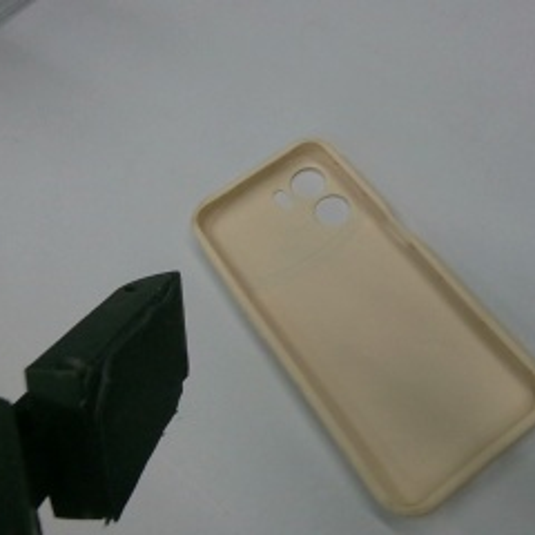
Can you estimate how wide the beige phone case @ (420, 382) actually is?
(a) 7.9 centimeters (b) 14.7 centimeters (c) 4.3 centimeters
(a)
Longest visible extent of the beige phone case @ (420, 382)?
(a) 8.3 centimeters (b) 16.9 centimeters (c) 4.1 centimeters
(b)
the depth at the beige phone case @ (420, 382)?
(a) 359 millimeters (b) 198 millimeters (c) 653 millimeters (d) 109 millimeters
(b)
